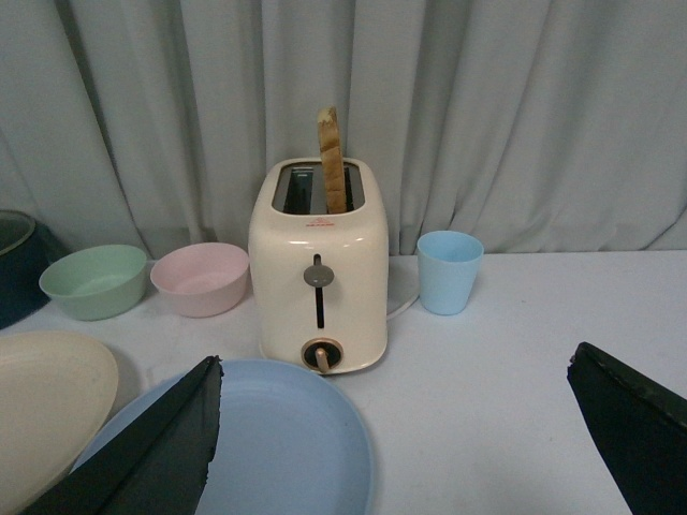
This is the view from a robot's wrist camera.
### The pink bowl at pixel [201, 279] would vanish from the frame earliest under a pan in which direction, left or right?
right

### Which vertical edge of the frame is not the closest one to the pink bowl at pixel [201, 279], right or left?
right

